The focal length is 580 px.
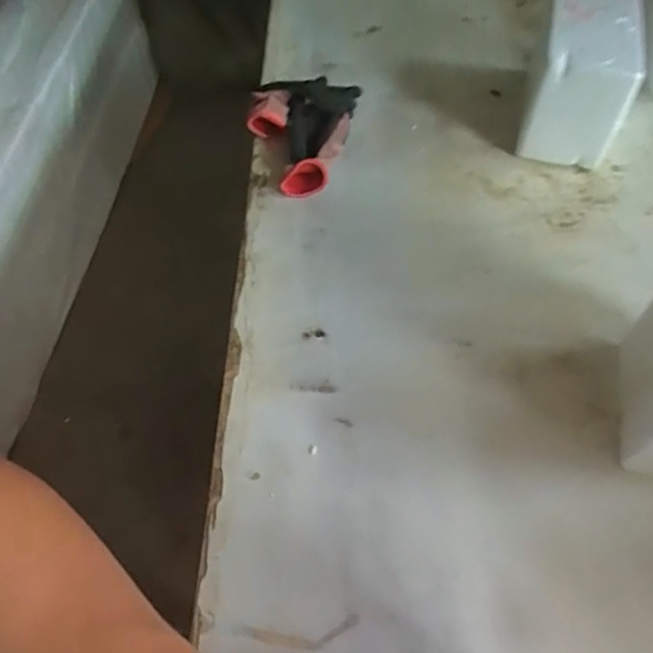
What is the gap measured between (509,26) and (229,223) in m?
0.804

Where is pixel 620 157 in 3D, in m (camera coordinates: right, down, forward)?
(0.407, -0.235, 0.780)

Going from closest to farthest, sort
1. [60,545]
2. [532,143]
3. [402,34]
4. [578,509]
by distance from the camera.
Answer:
[60,545] → [578,509] → [532,143] → [402,34]

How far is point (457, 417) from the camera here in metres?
0.599

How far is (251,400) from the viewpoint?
1.988 feet

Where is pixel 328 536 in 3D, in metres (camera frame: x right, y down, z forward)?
(0.002, 0.199, 0.560)

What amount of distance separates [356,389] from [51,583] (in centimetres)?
39.4

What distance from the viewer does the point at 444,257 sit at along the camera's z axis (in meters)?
0.683

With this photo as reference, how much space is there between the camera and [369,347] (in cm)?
63.6

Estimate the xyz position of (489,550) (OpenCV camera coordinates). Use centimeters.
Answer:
(15.5, 21.1, 55.4)

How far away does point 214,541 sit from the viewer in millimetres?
532

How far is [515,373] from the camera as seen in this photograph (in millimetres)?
619

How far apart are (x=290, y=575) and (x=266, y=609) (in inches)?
1.37

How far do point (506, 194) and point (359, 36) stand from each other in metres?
0.392

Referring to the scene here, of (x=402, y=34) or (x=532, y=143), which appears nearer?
(x=532, y=143)

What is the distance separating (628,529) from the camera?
1.770 ft

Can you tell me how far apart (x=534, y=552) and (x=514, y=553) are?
0.063 ft

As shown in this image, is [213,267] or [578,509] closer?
[578,509]

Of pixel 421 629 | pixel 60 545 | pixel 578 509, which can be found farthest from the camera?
pixel 578 509

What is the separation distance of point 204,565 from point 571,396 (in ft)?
1.302

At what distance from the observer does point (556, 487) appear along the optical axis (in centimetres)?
56.4

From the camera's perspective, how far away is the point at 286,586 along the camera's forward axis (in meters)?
0.547

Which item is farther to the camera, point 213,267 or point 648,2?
point 213,267
